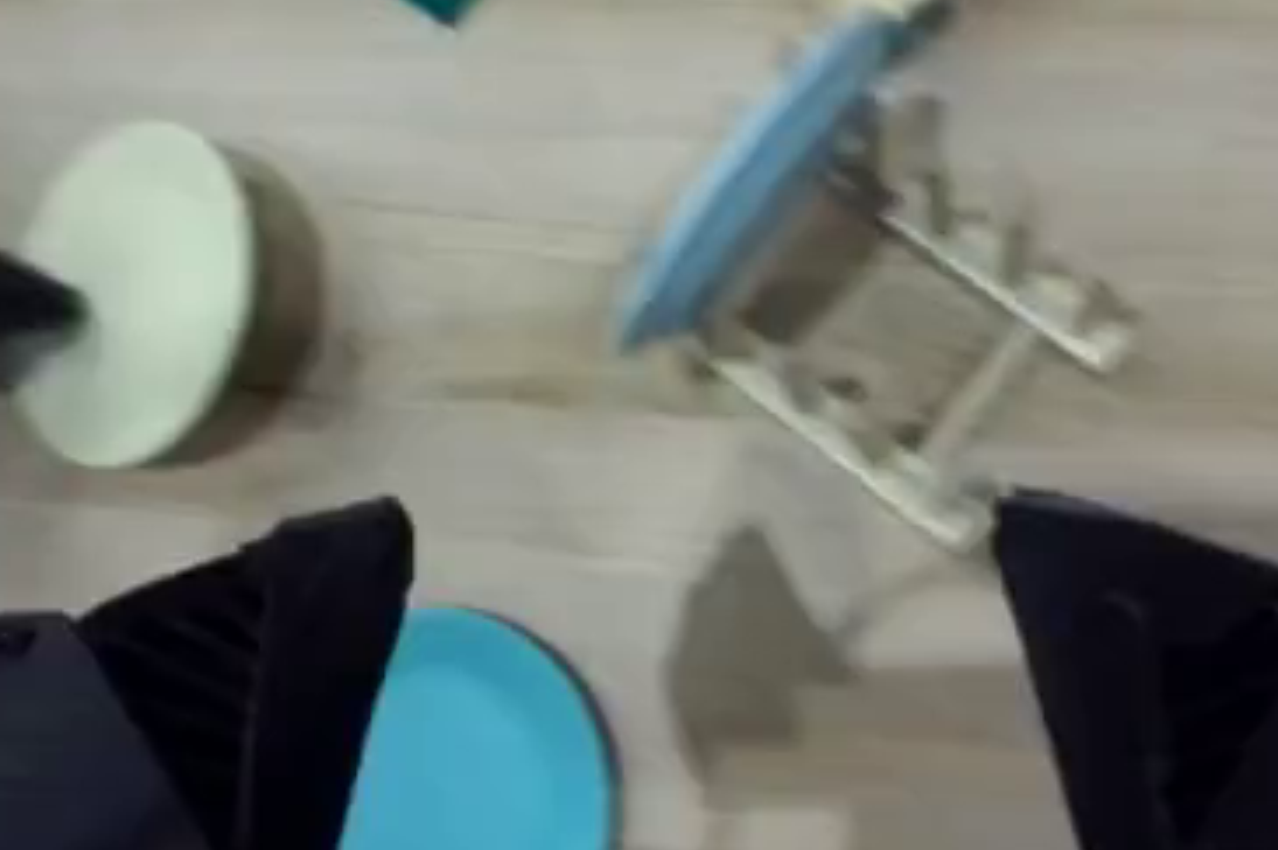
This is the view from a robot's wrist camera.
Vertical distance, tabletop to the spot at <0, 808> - 29.9 cm.
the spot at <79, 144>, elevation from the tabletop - 0.0 cm.
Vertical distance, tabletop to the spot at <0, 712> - 29.1 cm.
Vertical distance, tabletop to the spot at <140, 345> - 1.8 cm.
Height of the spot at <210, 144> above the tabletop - 1.6 cm.
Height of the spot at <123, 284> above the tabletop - 1.6 cm.
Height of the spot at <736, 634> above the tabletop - 0.0 cm.
